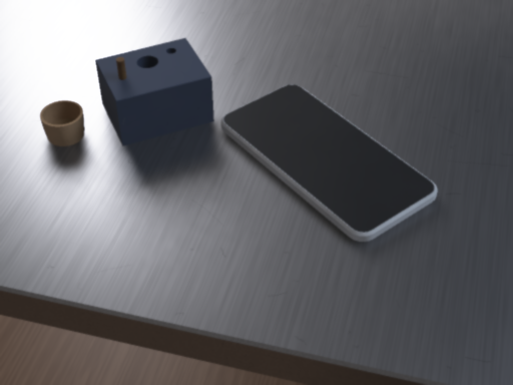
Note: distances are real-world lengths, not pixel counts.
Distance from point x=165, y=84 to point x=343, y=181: 5.6 inches
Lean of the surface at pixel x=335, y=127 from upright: 90 deg
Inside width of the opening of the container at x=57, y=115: 1.1 inches
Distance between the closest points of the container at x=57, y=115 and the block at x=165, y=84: 0.7 inches
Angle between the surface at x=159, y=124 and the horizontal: 90 deg
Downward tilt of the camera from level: 44 deg
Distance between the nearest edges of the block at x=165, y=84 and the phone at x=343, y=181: 0.3 inches
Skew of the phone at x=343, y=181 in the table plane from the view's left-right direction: 52 deg
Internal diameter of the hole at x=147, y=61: 0.6 inches
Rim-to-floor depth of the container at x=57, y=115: 0.6 inches
